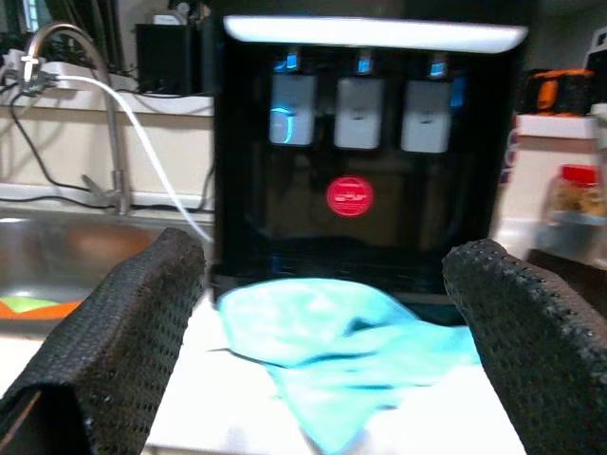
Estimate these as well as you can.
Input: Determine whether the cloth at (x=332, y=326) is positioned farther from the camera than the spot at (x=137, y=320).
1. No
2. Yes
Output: 2
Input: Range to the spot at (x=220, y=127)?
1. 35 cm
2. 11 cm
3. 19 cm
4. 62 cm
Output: 1
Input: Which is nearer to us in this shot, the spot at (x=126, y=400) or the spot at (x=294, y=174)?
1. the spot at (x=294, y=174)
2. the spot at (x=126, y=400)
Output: 2
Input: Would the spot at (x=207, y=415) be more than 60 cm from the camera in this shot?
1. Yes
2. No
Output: 2
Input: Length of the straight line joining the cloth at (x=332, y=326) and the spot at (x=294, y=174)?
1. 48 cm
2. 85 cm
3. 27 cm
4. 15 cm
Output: 4
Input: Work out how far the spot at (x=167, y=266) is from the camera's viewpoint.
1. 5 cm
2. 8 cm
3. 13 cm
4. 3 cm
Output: 2
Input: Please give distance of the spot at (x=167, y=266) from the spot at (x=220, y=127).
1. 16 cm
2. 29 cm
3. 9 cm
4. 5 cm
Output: 2
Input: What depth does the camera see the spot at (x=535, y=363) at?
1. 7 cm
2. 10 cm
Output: 1
